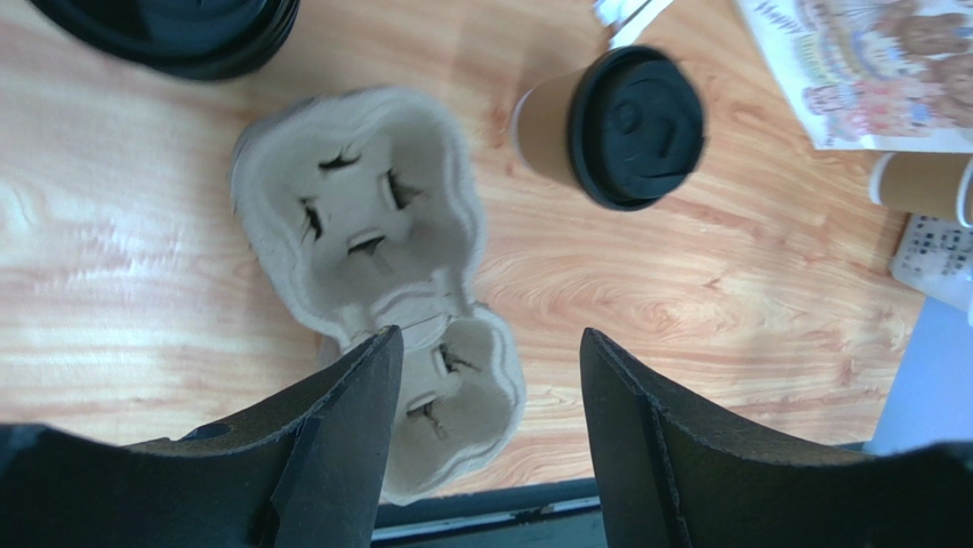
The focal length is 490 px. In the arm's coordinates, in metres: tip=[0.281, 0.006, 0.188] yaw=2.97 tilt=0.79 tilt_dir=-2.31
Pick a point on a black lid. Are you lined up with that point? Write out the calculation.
Black lid: pixel (636, 139)
Spot straight below the gripper: (383, 266)
Error right in the image ≈ 0.127 m
Error up in the image ≈ 0.065 m
Image right, in the arm's axes = (cos(yaw), sin(yaw)) = (cos(2.97), sin(2.97)) = (-0.985, 0.171)
Image up, in the arm's axes = (-sin(yaw), cos(yaw)) = (-0.171, -0.985)
Move = error right × image right + error up × image up = 0.127 × (-0.985, 0.171) + 0.065 × (-0.171, -0.985) = (-0.136, -0.042) m
Goal = tip + move = (0.281, 0.006) + (-0.136, -0.042) = (0.145, -0.036) m
Length of the move = √((-0.136)² + (-0.042)²) = 0.142 m
Lined up (within 0.02 m)? 0.142 ≥ 0.02, so no
